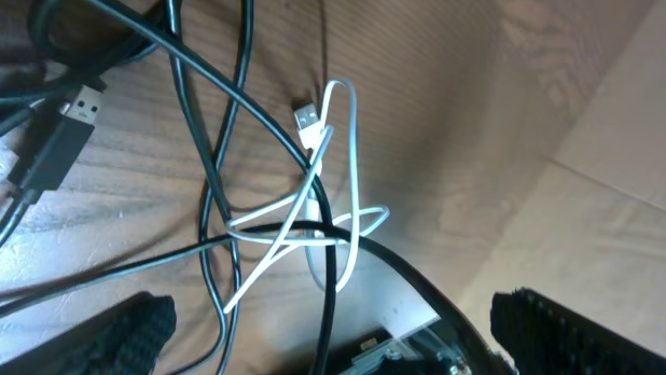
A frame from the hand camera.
Can you tell how far pixel (x=371, y=136) is from the camera?
A) 37.6 cm
B) 25.0 cm
C) 56.5 cm
Answer:
B)
What distance is there between pixel (x=115, y=282) and pixel (x=135, y=304)?
A) 17.4 cm
B) 27.5 cm
C) 7.0 cm
D) 11.0 cm
Answer:
D)
depth of pixel (x=135, y=304)
A) 16.7 cm
B) 8.3 cm
Answer:
B)
Out of pixel (x=278, y=198) and pixel (x=563, y=49), which one is the farther away?
A) pixel (x=278, y=198)
B) pixel (x=563, y=49)
Answer:
B)
Which lies at the greater depth: pixel (x=115, y=282) or pixel (x=454, y=127)?
A) pixel (x=115, y=282)
B) pixel (x=454, y=127)
Answer:
B)
What's the camera's distance to pixel (x=386, y=61)?
A) 8.6 cm
B) 22.0 cm
C) 5.3 cm
D) 13.7 cm
Answer:
B)
